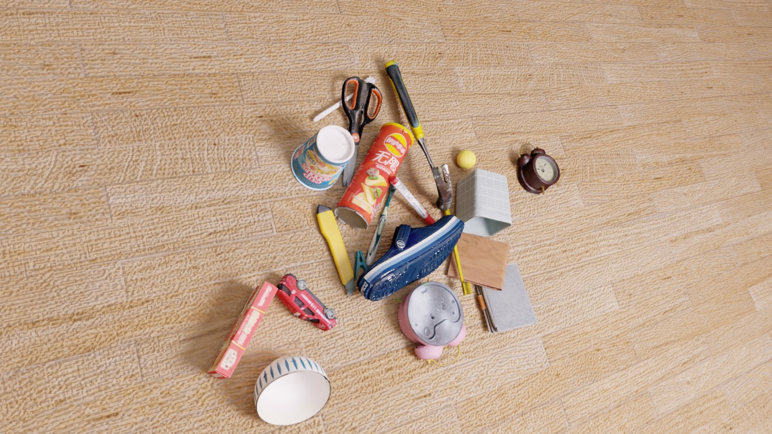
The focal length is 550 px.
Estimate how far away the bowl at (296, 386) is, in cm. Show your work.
Opposite edges: (254, 390), (330, 390)
Real size ≈ 11.9 cm
Size in the image = 330 - 254 = 76 px
Distance = focal length × real size / size in the image = 550 × 11.9 / 76 = 86.1 cm
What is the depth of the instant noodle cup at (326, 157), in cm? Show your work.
Opposite edges: (297, 180), (352, 137)
Real size ≈ 12.6 cm
Size in the image = √((352 - 297)² + (180 - 137)²) = 70 px
Distance = focal length × real size / size in the image = 550 × 12.6 / 70 = 99.0 cm
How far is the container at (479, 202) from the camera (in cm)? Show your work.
Opposite edges: (483, 169), (483, 236)
Real size ≈ 13.7 cm
Size in the image = 236 - 169 = 67 px
Distance = focal length × real size / size in the image = 550 × 13.7 / 67 = 112.5 cm
